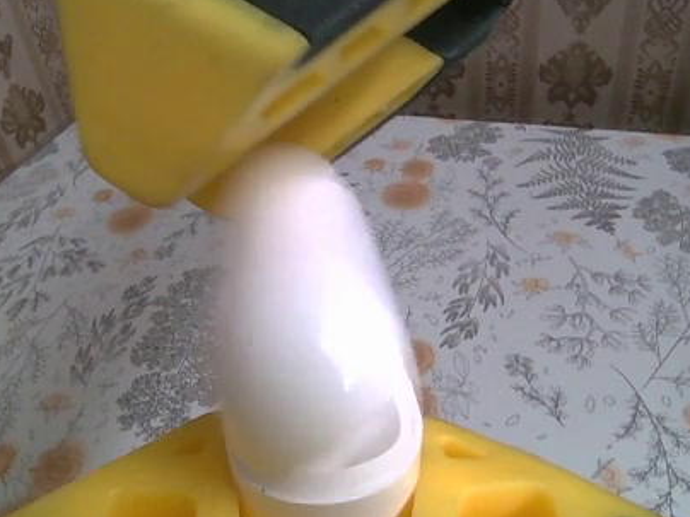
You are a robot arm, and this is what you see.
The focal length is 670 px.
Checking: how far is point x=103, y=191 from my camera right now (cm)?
60.7 cm
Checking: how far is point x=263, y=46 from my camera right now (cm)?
7.1 cm
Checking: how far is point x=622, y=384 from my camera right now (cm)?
39.7 cm
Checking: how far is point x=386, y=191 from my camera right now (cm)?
56.6 cm
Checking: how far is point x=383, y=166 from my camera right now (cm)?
59.7 cm
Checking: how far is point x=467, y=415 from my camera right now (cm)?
39.0 cm
